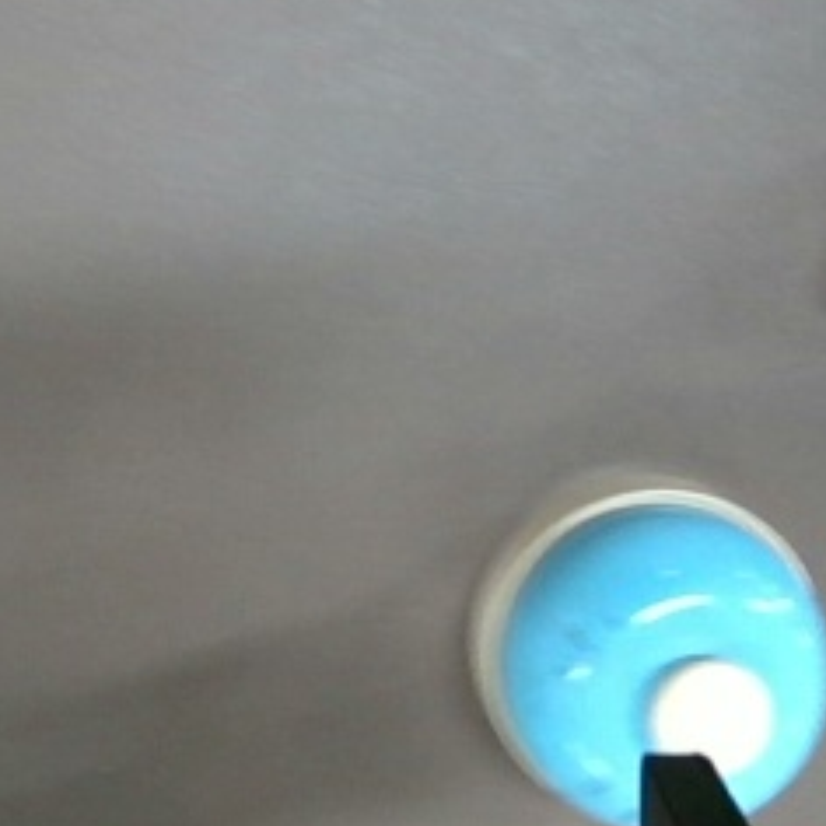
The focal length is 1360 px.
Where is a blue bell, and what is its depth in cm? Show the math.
Pixel: (645, 645)
Endpoints: (501, 553), (806, 757)
Apparent size = √((806 − 501)² + (757 − 553)²) = 367 px
Physical size ≈ 6.4 cm
Distance from the camera = focal length × physical size ÷ apparent size = 1360 × 6.4 ÷ 367 = 23.7 cm
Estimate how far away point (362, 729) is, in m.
0.261
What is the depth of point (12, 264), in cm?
25.0
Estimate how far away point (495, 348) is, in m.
0.258
